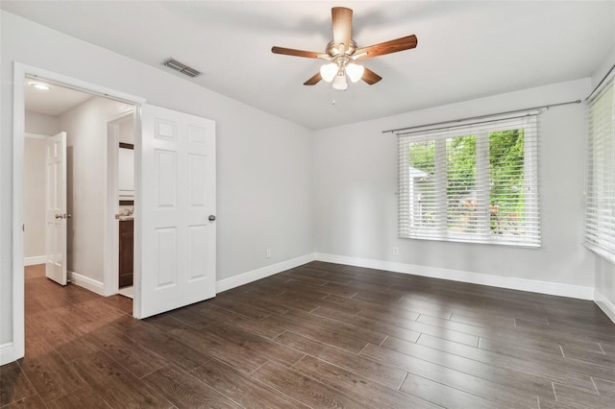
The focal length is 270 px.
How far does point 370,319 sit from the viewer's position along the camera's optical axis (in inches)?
107

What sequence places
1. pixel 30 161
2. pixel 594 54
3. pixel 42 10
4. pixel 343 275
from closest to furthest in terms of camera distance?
pixel 42 10 < pixel 594 54 < pixel 343 275 < pixel 30 161

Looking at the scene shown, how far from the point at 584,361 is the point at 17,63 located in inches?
188

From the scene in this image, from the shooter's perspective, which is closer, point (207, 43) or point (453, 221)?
point (207, 43)

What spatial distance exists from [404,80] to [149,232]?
3.28 meters

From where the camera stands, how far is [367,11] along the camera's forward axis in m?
2.00

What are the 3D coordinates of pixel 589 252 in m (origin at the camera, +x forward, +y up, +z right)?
(3.15, -0.56, 3.31)

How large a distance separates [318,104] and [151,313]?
334 centimetres

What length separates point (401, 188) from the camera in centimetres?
439

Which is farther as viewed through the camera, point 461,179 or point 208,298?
point 461,179

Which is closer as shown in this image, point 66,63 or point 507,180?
point 66,63

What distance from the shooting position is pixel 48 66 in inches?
86.7

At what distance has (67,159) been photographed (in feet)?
13.4

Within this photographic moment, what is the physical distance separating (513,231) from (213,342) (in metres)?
3.82

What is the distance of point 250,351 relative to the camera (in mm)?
2135

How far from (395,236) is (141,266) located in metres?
3.59

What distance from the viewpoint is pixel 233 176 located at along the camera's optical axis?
3770 millimetres

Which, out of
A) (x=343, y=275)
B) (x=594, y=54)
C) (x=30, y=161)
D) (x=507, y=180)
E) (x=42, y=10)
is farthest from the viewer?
(x=30, y=161)

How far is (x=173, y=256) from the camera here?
2.97 m

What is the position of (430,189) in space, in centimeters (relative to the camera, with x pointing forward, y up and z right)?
(414, 23, 191)

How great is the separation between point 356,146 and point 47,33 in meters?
4.04

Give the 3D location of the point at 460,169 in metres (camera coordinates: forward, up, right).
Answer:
(3.88, 0.51, 2.22)

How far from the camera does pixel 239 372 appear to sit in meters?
1.87
